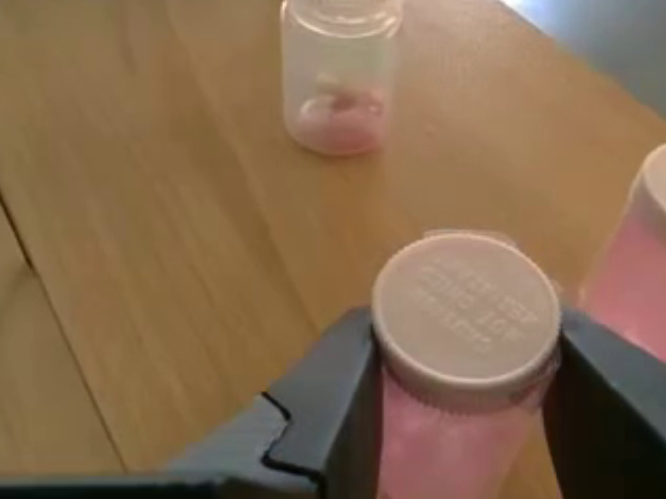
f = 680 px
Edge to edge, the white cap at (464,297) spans 0.025 metres.
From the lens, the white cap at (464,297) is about 0.093 metres away.
